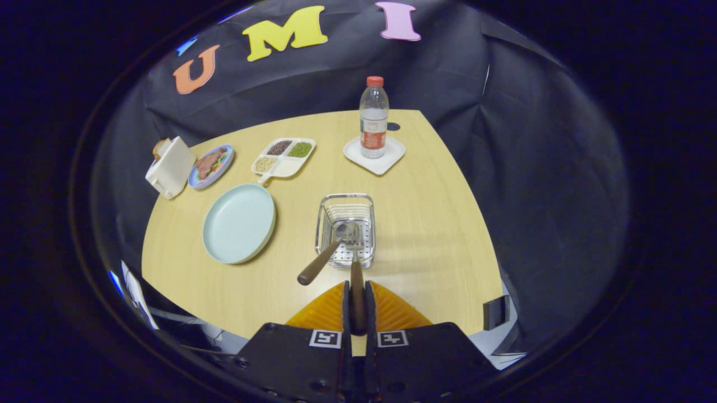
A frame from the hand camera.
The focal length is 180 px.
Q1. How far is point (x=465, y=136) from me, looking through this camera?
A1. About 0.771 m.

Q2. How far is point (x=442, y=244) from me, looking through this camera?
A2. About 0.290 m.

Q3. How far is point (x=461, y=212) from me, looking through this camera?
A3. About 0.324 m.

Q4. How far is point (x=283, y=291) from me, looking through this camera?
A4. About 0.256 m.

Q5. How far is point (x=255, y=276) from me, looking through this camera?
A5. About 0.271 m.

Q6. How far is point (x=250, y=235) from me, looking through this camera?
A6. About 0.315 m.

